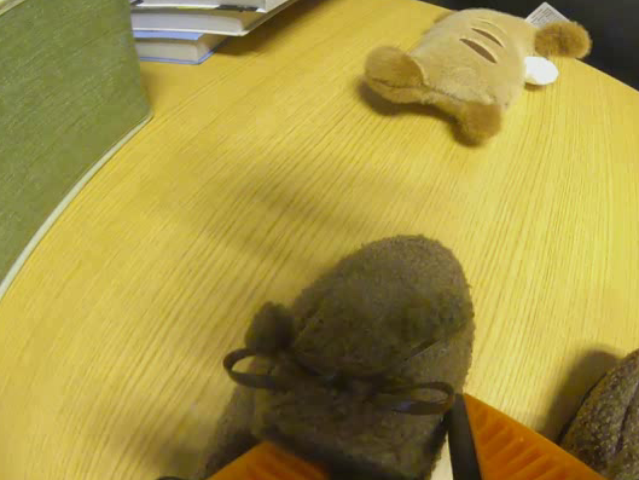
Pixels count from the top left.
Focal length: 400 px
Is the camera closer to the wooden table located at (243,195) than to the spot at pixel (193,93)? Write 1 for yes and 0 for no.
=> 1
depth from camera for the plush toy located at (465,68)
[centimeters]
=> It's about 24.9 centimeters away.
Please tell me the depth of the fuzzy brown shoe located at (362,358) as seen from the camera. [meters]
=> Maybe 0.117 meters.
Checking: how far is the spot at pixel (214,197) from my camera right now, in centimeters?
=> That's 25.2 centimeters.
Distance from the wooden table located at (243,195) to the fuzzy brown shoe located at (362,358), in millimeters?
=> Roughly 166 millimeters in a straight line.
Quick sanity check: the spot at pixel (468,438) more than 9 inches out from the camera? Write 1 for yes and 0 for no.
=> 0
